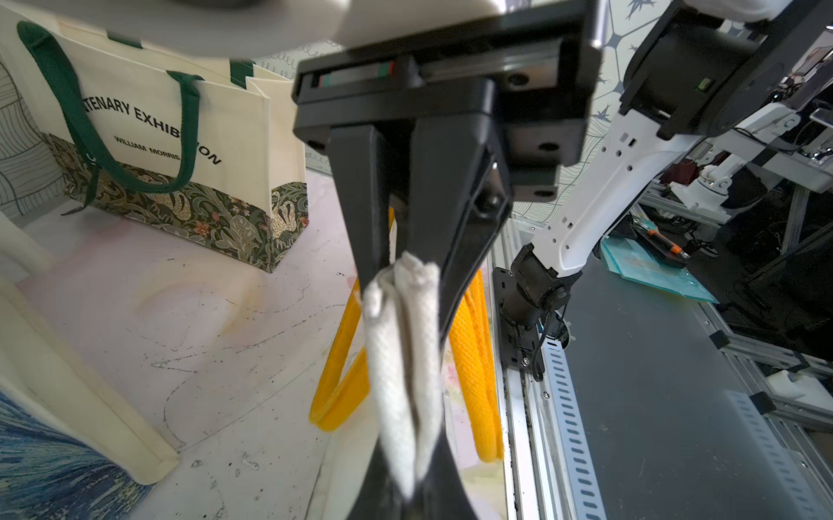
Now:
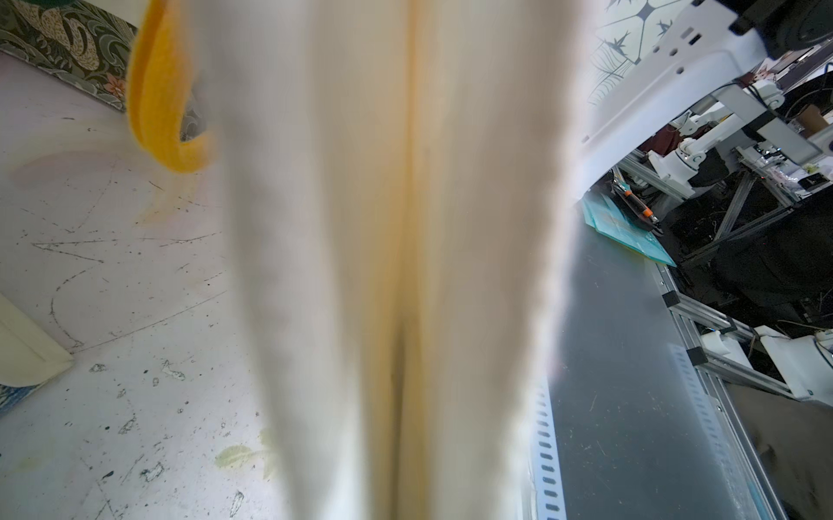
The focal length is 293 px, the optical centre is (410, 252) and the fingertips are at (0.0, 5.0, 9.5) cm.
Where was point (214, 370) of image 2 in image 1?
[280, 459]
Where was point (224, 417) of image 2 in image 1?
[291, 501]
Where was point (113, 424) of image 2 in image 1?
[208, 513]
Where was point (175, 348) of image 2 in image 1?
[250, 441]
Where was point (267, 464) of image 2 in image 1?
out of view
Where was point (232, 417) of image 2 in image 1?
[296, 502]
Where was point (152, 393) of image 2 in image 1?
[235, 483]
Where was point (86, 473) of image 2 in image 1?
out of view
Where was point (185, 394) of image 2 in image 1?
[260, 483]
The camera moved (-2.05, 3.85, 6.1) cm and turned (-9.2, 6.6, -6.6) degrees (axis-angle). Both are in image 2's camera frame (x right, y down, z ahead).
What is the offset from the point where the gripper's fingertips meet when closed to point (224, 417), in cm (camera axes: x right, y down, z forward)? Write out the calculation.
In image 1: (291, 501)
Lens distortion: small
With the camera's turn undone = (291, 501) rotated by (9.2, -6.6, 6.6) degrees = (241, 425)
Parallax in x = 241 - 224 = 17 px
Pixels from centre = 241 - 410 = -169 px
Depth = (focal length × move right - pixels from centre × move ahead) / parallax = (293 × (-2.05) - (-169) × 6.1) / 17 = (-600.65 - (-1030.9)) / 17 = 430.25 / 17 = 25.3 cm
Right of the camera ≈ -16.1 cm
Down from the camera ≈ 13.4 cm
Offset = (right, down, depth) - fingertips = (-16.1, 13.4, 25.3) - (0.0, 5.0, 9.5) = (-16.1, 8.4, 15.8) cm
Is that point where the fingertips would close? no
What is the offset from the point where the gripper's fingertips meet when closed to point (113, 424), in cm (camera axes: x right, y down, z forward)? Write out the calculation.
In image 1: (208, 513)
Lens distortion: small
With the camera's turn undone = (208, 513) rotated by (9.2, -6.6, 6.6) degrees = (156, 432)
Parallax in x = 156 - 113 = 43 px
Pixels from centre = 156 - 410 = -254 px
Depth = (focal length × move right - pixels from centre × move ahead) / parallax = (293 × (-2.05) - (-254) × 6.1) / 43 = (-600.65 - (-1549.4)) / 43 = 948.75 / 43 = 22.1 cm
Right of the camera ≈ -22.6 cm
Down from the camera ≈ 12.2 cm
Offset = (right, down, depth) - fingertips = (-22.6, 12.2, 22.1) - (0.0, 5.0, 9.5) = (-22.6, 7.2, 12.6) cm
Is that point where the fingertips would close? no
